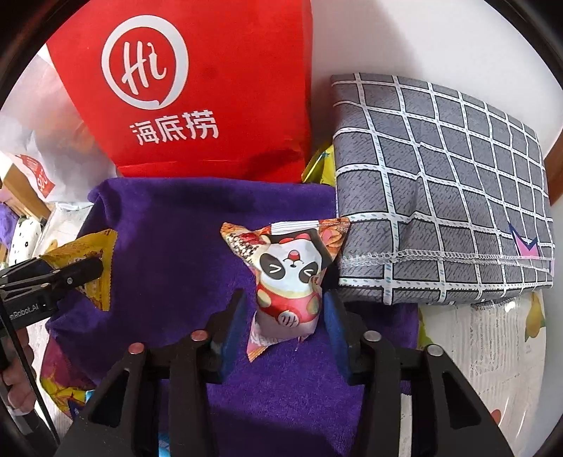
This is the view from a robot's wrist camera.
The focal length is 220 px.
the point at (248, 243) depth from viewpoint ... 12 cm
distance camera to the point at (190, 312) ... 16 cm
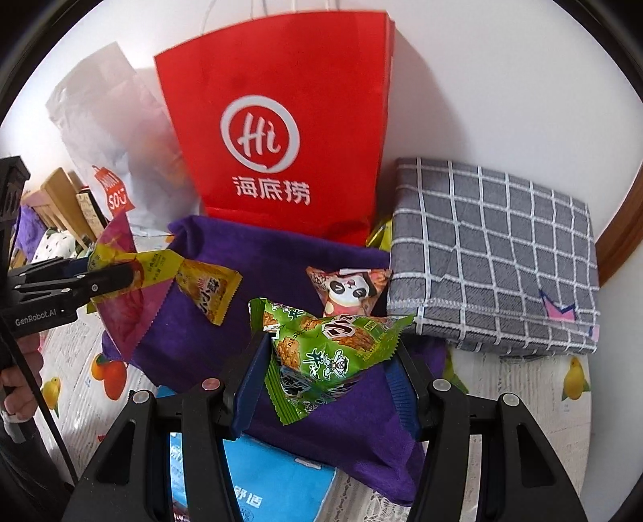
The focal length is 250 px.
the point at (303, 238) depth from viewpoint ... 28 cm
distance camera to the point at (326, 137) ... 19 cm
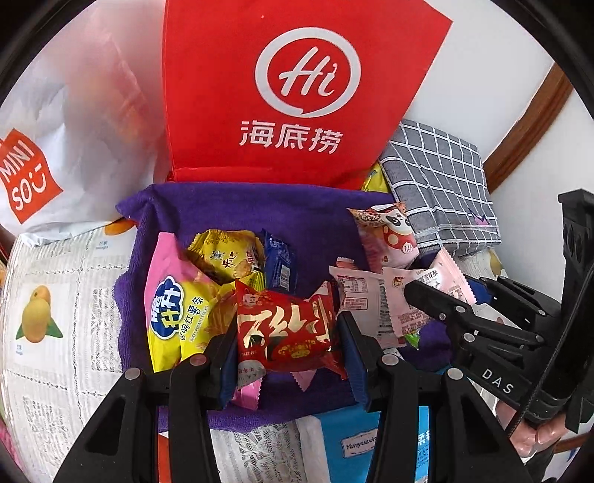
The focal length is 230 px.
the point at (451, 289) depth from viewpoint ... 14 cm
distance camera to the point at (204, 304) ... 12 cm
